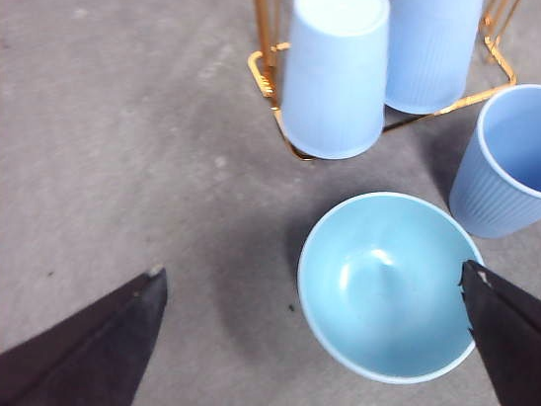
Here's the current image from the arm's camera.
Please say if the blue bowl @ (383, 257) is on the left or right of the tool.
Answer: Right.
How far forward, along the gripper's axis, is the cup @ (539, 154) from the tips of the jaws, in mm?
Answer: 207 mm.
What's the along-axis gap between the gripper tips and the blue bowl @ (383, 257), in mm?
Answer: 190 mm.
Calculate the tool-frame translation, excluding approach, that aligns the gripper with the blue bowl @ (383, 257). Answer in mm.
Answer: 51 mm to the right, 111 mm down.
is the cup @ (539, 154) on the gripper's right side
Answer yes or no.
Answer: Yes.
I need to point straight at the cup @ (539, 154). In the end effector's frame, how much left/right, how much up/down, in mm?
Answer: 163 mm to the right, 34 mm down.
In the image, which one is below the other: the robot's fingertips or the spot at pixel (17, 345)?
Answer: The spot at pixel (17, 345).
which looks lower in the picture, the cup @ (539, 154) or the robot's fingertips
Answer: The robot's fingertips.
